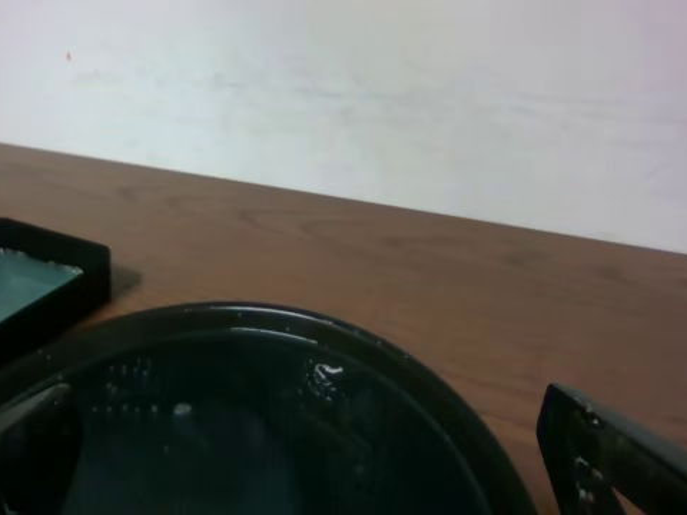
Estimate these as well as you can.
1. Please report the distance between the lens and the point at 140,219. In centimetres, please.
About 56.0 centimetres.
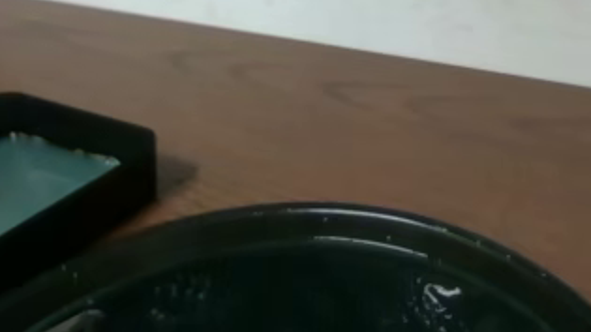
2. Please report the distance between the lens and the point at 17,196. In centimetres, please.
About 46.6 centimetres.
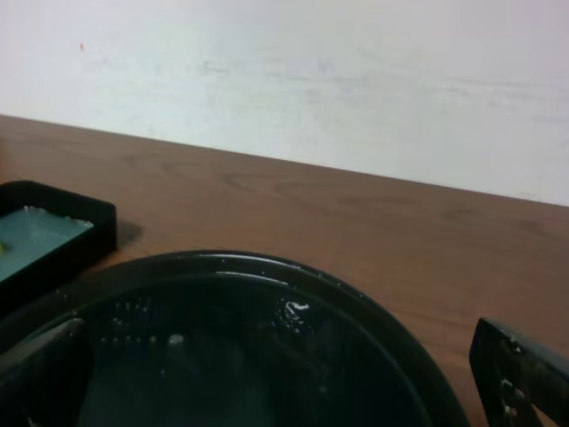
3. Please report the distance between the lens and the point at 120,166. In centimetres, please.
About 62.3 centimetres.
